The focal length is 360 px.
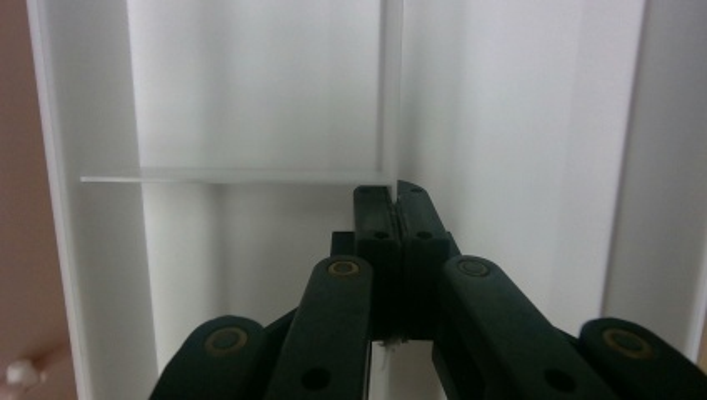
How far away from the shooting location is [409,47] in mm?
138

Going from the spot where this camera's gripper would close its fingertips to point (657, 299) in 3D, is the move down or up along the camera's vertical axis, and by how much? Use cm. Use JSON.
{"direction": "down", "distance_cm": 3.1}

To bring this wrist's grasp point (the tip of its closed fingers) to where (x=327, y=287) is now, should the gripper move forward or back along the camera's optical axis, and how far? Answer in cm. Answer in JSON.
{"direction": "back", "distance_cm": 4.4}

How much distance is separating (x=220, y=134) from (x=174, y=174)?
0.079 ft

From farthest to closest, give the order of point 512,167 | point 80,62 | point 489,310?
1. point 512,167
2. point 80,62
3. point 489,310

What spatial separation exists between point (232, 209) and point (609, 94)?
0.534 ft

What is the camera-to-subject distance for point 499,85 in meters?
0.14

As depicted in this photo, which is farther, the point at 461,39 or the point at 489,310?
the point at 461,39

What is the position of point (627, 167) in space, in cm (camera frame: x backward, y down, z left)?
(-15.4, -1.4, -11.7)

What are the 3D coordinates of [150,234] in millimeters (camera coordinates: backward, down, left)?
(-155, 15, 87)

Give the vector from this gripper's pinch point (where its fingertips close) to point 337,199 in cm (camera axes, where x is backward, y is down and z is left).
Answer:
(-3.8, -0.8, 1.6)

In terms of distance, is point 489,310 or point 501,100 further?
point 501,100

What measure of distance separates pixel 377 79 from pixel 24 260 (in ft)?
0.59

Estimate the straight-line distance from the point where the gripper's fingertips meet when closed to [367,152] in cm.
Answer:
4.5

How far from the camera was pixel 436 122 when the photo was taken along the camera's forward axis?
14.6 centimetres

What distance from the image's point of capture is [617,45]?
141 millimetres

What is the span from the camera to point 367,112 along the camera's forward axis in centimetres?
14.5

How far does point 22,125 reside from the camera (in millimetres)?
158

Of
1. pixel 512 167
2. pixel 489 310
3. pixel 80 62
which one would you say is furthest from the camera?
pixel 512 167

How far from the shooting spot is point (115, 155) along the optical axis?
0.429 feet

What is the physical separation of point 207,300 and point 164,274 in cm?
2.2

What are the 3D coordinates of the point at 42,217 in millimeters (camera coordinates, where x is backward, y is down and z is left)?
(-165, 8, 143)

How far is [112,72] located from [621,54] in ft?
0.63

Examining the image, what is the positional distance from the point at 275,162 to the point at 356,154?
33 mm

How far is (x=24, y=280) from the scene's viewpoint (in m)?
0.17

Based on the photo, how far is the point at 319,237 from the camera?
0.515 feet

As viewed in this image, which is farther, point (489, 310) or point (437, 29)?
point (437, 29)
